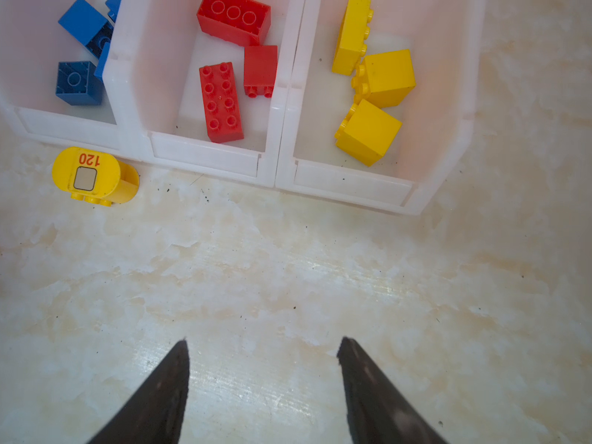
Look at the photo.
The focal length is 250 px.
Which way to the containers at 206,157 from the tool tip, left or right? The lateral correction needed for the containers at 206,157 is to the left.
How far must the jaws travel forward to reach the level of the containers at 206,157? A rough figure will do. Only counting the approach direction, the containers at 206,157 is forward of the fingertip plane by 14 cm.
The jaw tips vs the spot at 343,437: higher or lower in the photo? In the photo, the jaw tips appear higher than the spot at 343,437.
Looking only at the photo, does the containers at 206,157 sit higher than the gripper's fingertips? Yes.
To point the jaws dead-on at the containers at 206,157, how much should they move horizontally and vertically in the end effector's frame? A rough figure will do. The in-plane displacement from the gripper axis to the containers at 206,157 amounts to 5 cm to the left and 3 cm up.
